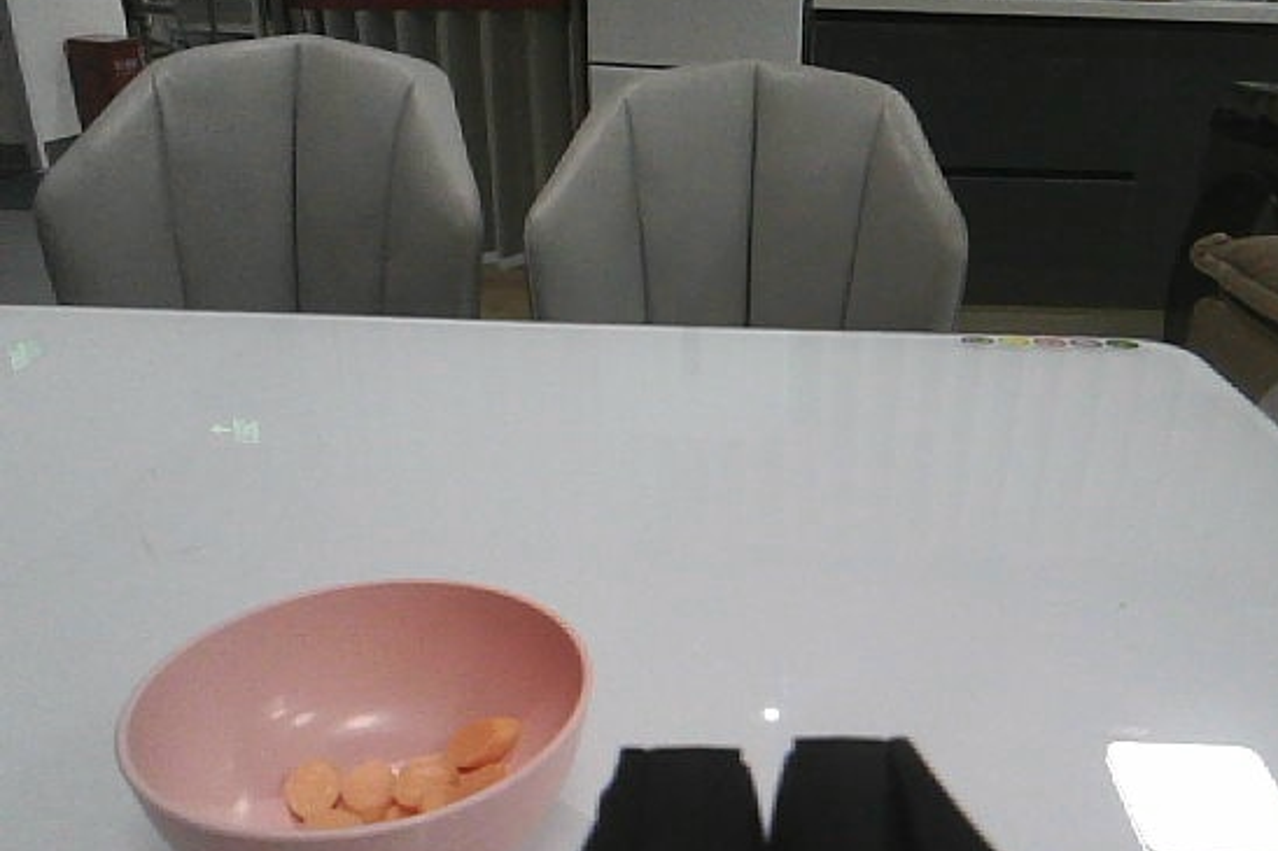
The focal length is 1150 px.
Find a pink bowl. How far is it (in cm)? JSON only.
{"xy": [350, 672], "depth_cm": 40.0}
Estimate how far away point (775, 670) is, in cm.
47.2
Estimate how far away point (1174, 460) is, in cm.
69.5
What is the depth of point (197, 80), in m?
1.301
